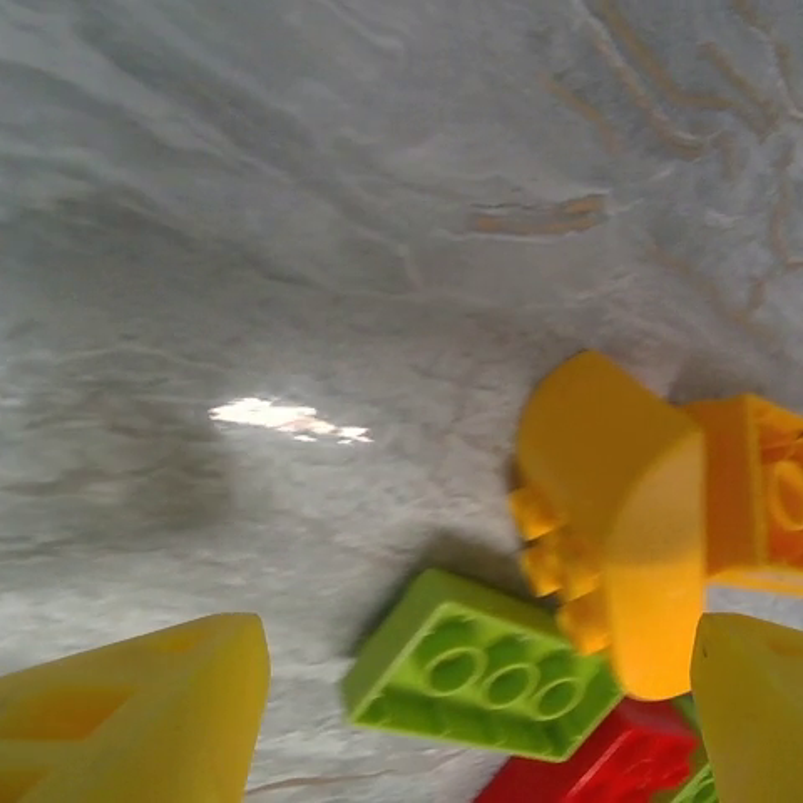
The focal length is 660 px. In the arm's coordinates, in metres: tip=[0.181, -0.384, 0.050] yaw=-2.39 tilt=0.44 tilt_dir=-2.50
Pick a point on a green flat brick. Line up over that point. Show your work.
Green flat brick: at (429, 661)
Spot straight below the gripper: (399, 514)
Offset right in the picture ≈ 0.000 m
Offset up in the picture ≈ -0.026 m
Picture right, in the arm's axes = (cos(yaw), sin(yaw)) = (cos(-2.39), sin(-2.39)) = (-0.731, -0.683)
Picture up, in the arm's axes = (-sin(yaw), cos(yaw)) = (0.683, -0.731)
Move = offset right * picture right + offset up * picture up = 0.000 * (-0.731, -0.683) + (-0.026) * (0.683, -0.731) = (-0.018, 0.019) m
Target = tip + move = (0.181, -0.384) + (-0.018, 0.019) = (0.163, -0.365) m
Distance to move = sqrt((-0.018)^2 + 0.019^2) = 0.026 m
Already lined up (within 0.02 m)? 0.026 >= 0.02, so no
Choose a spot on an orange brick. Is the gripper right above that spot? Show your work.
Orange brick: at (797, 502)
Spot straight below the gripper: (399, 514)
Offset right in the picture ≈ 0.070 m
Offset up in the picture ≈ -0.001 m
Picture right, in the arm's axes = (cos(yaw), sin(yaw)) = (cos(-2.39), sin(-2.39)) = (-0.731, -0.683)
Picture up, in the arm's axes = (-sin(yaw), cos(yaw)) = (0.683, -0.731)
Move = offset right * picture right + offset up * picture up = 0.070 * (-0.731, -0.683) + (-0.001) * (0.683, -0.731) = (-0.052, -0.047) m
Target = tip + move = (0.181, -0.384) + (-0.052, -0.047) = (0.129, -0.431) m
Distance to move = sqrt((-0.052)^2 + (-0.047)^2) = 0.070 m
Lined up (within 0.02 m)? 0.070 >= 0.02, so no
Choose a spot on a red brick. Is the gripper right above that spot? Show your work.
Red brick: at (621, 762)
Spot straight below the gripper: (399, 514)
Offset right in the picture ≈ 0.044 m
Offset up in the picture ≈ -0.076 m
Picture right, in the arm's axes = (cos(yaw), sin(yaw)) = (cos(-2.39), sin(-2.39)) = (-0.731, -0.683)
Picture up, in the arm's axes = (-sin(yaw), cos(yaw)) = (0.683, -0.731)
Move = offset right * picture right + offset up * picture up = 0.044 * (-0.731, -0.683) + (-0.076) * (0.683, -0.731) = (-0.084, 0.026) m
Target = tip + move = (0.181, -0.384) + (-0.084, 0.026) = (0.097, -0.358) m
Distance to move = sqrt((-0.084)^2 + 0.026^2) = 0.088 m
Lined up (within 0.02 m)? 0.088 >= 0.02, so no
